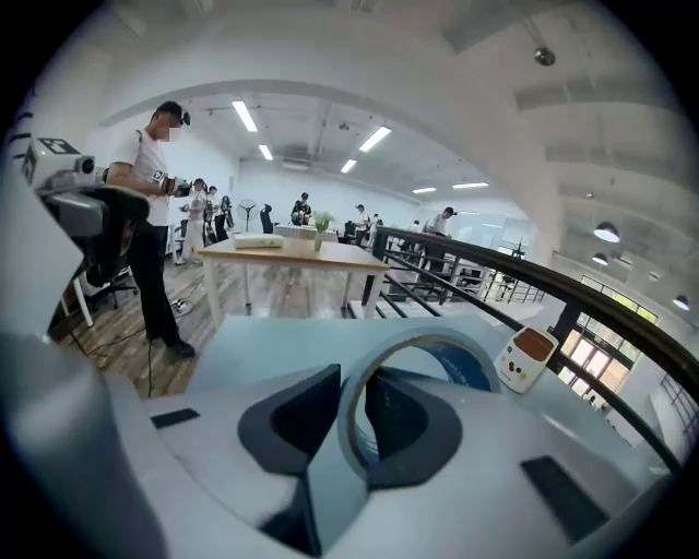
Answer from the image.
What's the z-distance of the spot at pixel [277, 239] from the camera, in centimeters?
Maybe 108.1 cm.
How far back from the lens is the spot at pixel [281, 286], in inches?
Looks like 88.0 in.
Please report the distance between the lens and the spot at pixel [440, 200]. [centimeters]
589.7 cm, roughly.
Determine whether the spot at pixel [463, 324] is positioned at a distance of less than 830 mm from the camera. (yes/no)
yes
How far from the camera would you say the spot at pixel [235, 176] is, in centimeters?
The spot at pixel [235, 176] sits about 450.6 cm away.
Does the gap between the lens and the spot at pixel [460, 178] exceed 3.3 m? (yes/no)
yes
